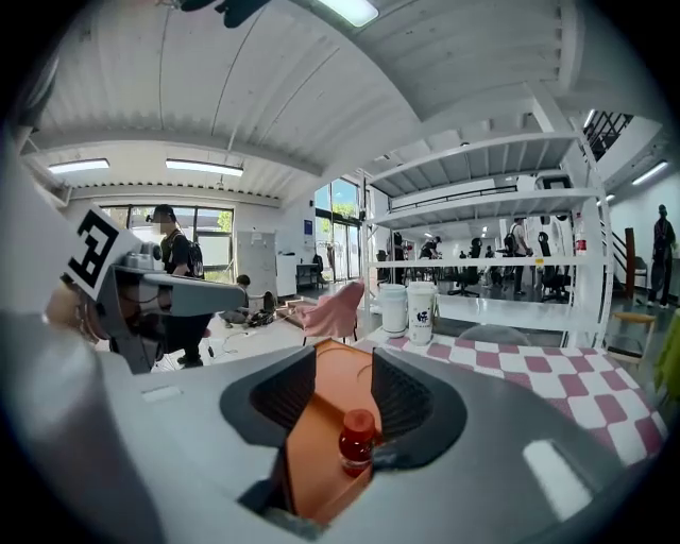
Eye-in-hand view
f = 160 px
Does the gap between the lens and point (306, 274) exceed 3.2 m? yes
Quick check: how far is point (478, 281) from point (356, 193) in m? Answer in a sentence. It comes to 5.68 m.
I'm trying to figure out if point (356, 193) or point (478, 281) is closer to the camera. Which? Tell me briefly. Looks like point (478, 281).
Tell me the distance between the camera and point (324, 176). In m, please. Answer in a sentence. Its depth is about 2.67 m.
